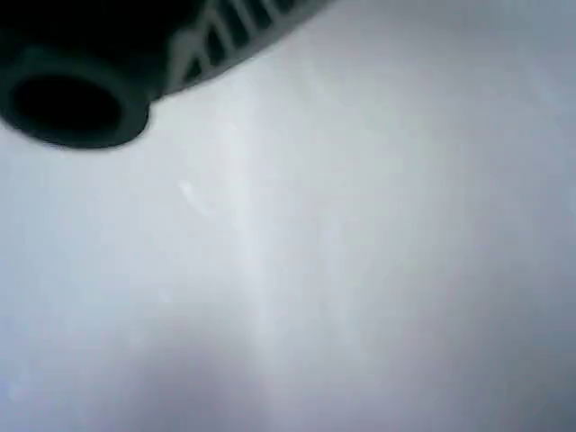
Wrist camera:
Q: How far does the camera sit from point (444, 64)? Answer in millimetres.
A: ~170 millimeters
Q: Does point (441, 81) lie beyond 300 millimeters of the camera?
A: no
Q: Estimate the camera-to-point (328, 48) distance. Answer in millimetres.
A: ~170 millimeters
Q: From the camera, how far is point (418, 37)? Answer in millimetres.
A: ~166 millimeters
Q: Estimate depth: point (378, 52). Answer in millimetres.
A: ~170 millimeters
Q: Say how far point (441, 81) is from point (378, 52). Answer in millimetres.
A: ~30 millimeters
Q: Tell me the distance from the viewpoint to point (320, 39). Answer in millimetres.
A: ~168 millimeters
